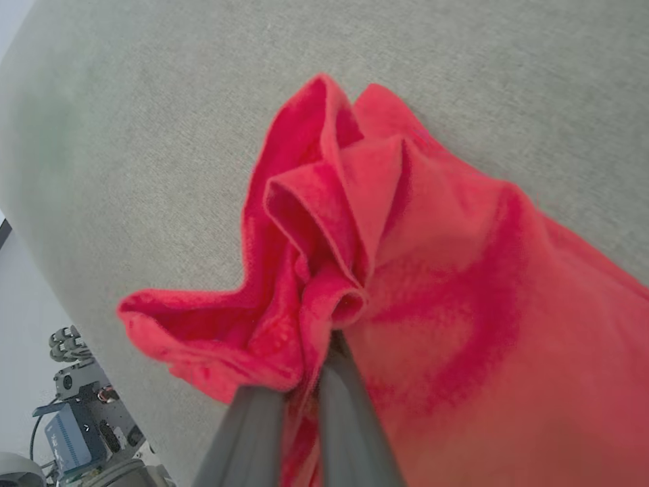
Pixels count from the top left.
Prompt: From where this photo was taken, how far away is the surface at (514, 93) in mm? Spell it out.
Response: One hundred seventy-three millimetres

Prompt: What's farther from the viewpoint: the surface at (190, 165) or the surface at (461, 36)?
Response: The surface at (190, 165)

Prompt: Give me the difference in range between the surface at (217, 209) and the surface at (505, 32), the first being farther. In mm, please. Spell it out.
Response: Forty-six millimetres

